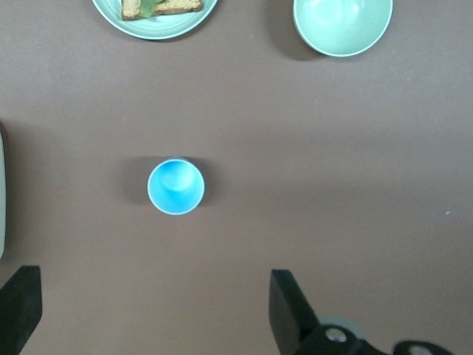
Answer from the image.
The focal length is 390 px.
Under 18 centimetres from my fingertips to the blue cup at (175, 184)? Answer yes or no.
no
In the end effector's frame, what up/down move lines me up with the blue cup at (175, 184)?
down: 3.8 centimetres
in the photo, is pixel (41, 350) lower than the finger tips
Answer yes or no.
yes
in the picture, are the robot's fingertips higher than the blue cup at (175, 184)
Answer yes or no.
no
